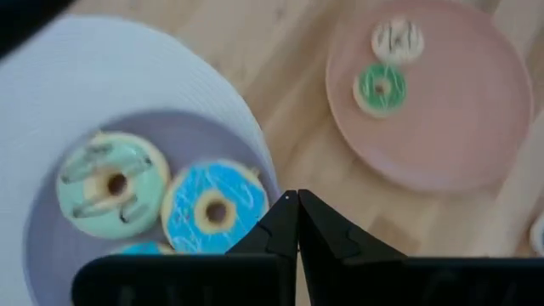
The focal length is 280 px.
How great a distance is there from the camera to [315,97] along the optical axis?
10.63 inches

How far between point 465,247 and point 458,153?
88mm

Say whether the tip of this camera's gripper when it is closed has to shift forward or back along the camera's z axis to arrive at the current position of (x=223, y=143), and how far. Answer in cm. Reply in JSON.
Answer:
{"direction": "forward", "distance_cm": 14.4}

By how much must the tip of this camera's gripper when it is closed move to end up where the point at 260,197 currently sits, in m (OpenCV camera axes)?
(-0.021, 0.014, 0.106)

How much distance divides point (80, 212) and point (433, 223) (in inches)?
11.75

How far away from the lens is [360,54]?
270mm

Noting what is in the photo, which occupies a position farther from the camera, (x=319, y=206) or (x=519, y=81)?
(x=519, y=81)

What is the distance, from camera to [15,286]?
0.222 meters

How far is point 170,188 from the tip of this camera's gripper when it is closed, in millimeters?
137

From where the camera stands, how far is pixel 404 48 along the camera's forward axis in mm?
259

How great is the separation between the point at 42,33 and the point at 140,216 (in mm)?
211

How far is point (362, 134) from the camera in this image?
256 millimetres

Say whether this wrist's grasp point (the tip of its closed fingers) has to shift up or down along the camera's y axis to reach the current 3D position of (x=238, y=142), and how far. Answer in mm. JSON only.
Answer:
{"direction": "up", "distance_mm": 31}

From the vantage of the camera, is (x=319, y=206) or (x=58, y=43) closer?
(x=319, y=206)

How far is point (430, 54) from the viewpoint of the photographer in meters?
0.276

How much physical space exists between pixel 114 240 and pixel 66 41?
0.649 feet

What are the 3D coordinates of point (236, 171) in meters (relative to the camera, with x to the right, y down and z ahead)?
(-0.029, 0.012, 0.218)

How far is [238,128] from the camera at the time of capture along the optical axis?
256 mm

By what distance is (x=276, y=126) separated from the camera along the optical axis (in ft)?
0.861

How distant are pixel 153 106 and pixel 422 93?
0.259m

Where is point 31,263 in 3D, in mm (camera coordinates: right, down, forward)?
(-180, 79, 202)

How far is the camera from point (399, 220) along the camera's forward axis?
25.3 cm

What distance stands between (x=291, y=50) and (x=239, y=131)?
10.0 centimetres

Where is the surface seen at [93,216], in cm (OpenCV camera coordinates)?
(-13.5, 4.5, 20.4)

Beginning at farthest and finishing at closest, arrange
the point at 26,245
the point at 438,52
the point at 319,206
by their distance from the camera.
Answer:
the point at 438,52 > the point at 26,245 > the point at 319,206

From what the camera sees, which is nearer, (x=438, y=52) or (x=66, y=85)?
(x=66, y=85)

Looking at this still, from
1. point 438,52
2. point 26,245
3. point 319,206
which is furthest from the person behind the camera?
point 438,52
